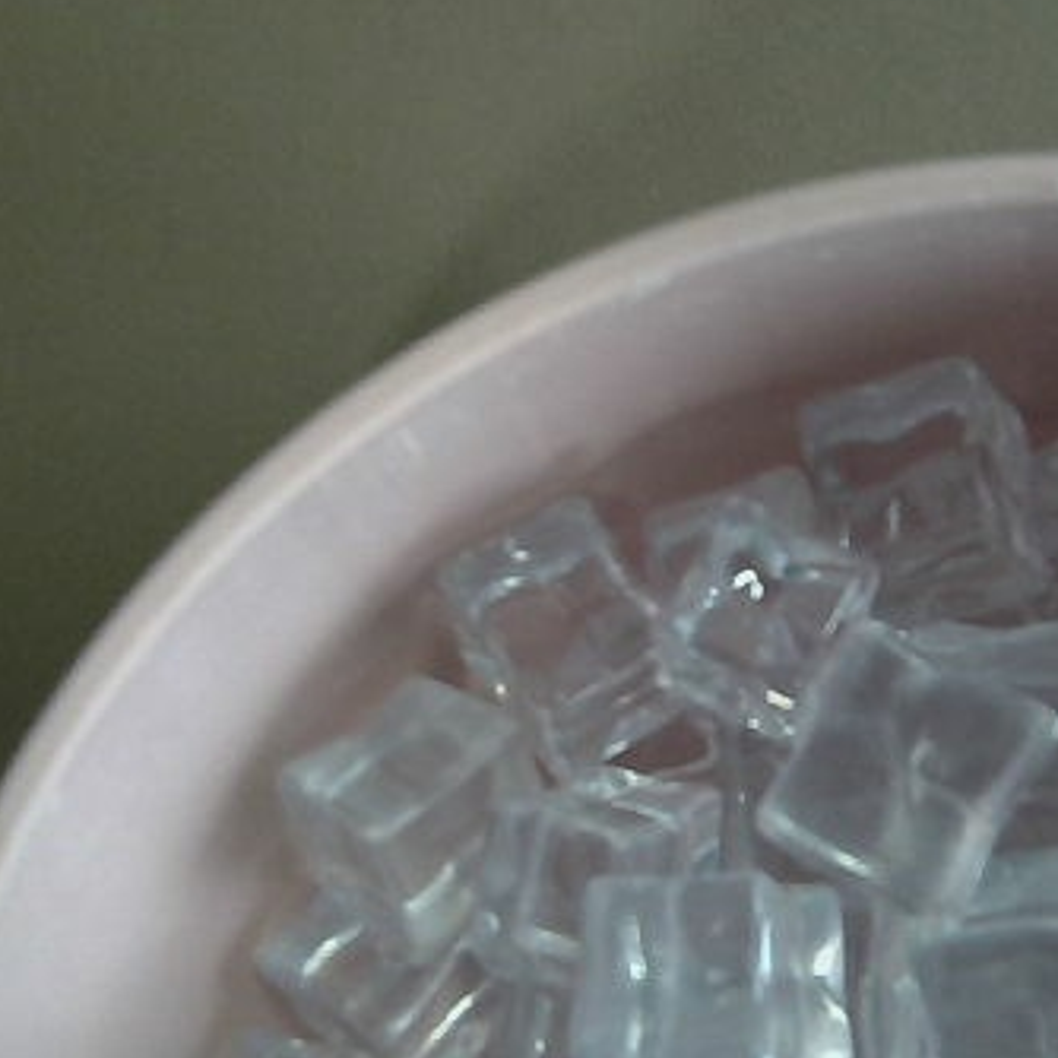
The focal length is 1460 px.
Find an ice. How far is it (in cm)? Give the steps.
Pixel: (711, 974)
Edge pixels: (581, 975), (844, 975)
Apparent span = 844 − 581 = 263 px
Actual span ≈ 2.8 cm
Depth = focal length × actual span ÷ apparent span = 1460 × 2.8 ÷ 263 = 15.5 cm
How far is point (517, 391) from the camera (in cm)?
12.5
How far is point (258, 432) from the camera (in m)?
0.209
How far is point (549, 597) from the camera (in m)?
0.172
